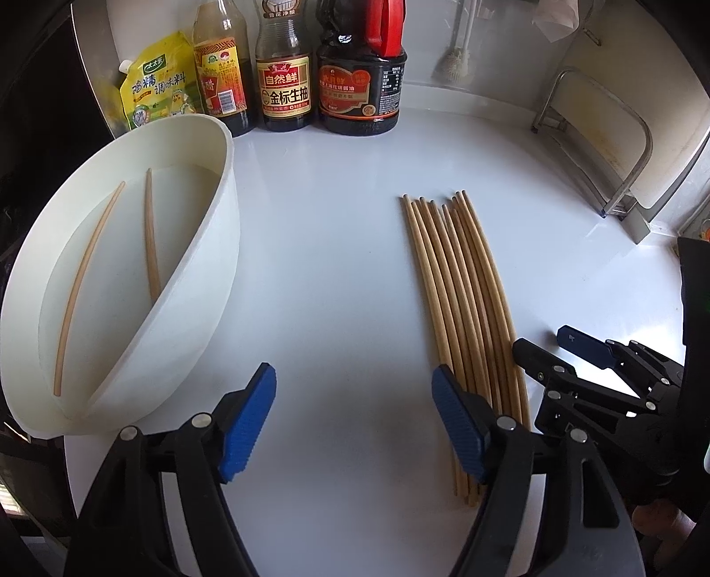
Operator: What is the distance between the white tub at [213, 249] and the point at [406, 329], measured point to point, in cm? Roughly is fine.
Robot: Close to 13 centimetres.
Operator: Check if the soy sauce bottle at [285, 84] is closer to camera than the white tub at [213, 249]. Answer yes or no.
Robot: no
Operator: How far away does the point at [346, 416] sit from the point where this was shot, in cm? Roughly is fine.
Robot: Estimated at 15 centimetres.
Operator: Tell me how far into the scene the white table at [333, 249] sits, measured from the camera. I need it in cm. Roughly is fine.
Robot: It's about 20 centimetres away.
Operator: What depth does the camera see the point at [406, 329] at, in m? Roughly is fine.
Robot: Estimated at 0.18 metres.
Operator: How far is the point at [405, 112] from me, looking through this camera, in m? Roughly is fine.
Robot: Depth: 0.32 metres.
